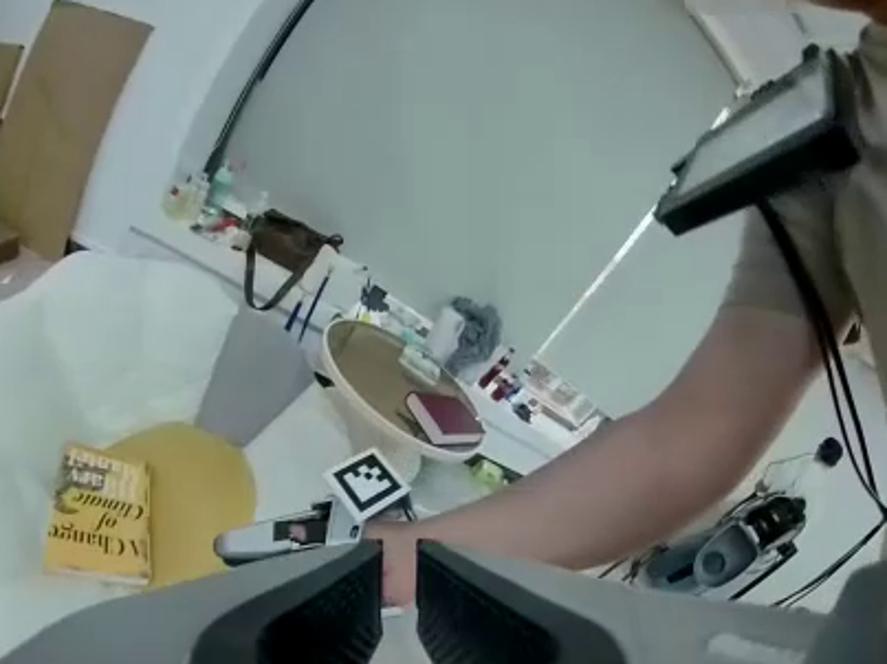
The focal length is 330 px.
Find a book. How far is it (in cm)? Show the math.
Pixel: (445, 421)
Endpoints: (428, 392), (463, 445)
Size in the image = sqrt((463 - 428)^2 + (445 - 392)^2) = 64 px
True size: about 17.1 cm
Distance = focal length * true size / size in the image = 330 * 17.1 / 64 = 88.2 cm
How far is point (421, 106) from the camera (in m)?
1.063
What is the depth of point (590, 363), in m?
1.650
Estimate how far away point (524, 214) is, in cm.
128.1
